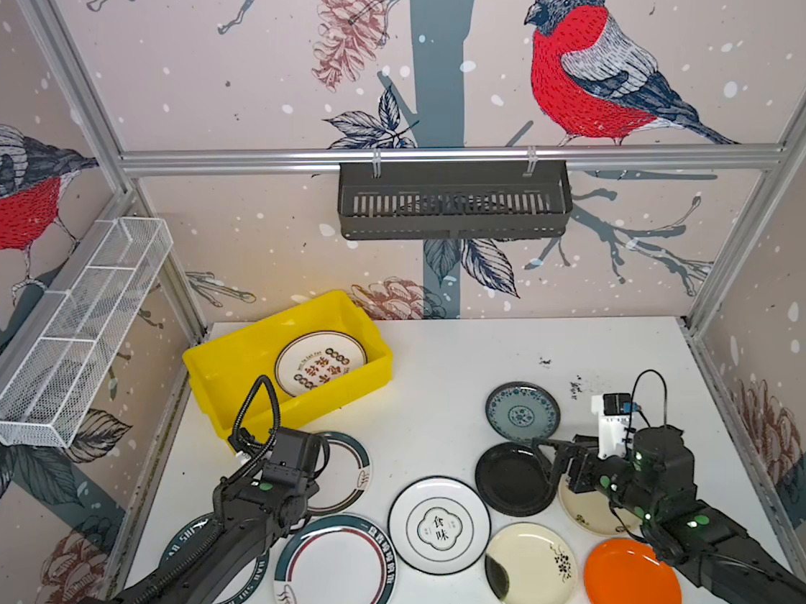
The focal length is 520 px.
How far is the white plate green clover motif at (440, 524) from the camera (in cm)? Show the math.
Actual size ≈ 17.6 cm
Edges: (440, 474), (440, 574)
Size in pixels = 574 - 474 = 100 px
Depth = focal length * actual size / size in pixels = 520 * 17.6 / 100 = 91.5 cm
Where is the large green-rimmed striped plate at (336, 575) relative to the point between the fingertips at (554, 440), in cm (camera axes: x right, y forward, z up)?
-34.9, 3.2, -22.6
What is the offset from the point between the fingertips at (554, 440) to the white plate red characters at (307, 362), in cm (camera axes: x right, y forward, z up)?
-46.3, 33.7, 12.7
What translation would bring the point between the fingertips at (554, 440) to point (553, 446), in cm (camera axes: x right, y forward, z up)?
-2.3, -8.0, 0.3
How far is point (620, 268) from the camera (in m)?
1.188
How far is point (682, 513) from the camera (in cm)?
64.2
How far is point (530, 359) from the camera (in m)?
1.186
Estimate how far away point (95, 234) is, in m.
0.895
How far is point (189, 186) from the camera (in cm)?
103.0
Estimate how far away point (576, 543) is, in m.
0.894
